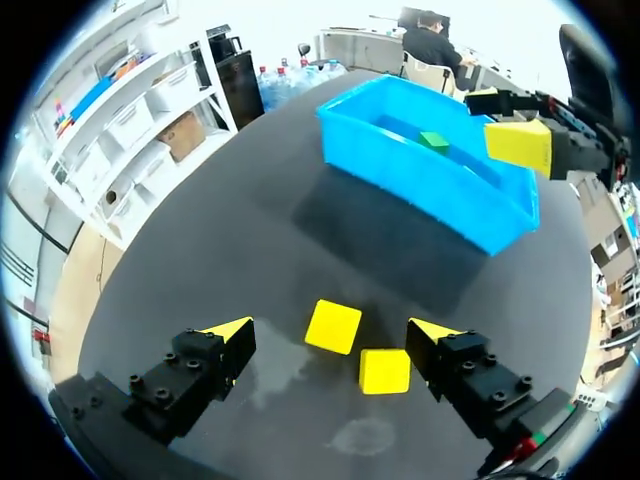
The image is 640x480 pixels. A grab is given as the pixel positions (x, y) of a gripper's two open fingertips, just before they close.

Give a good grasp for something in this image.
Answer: [[301, 318], [367, 338]]

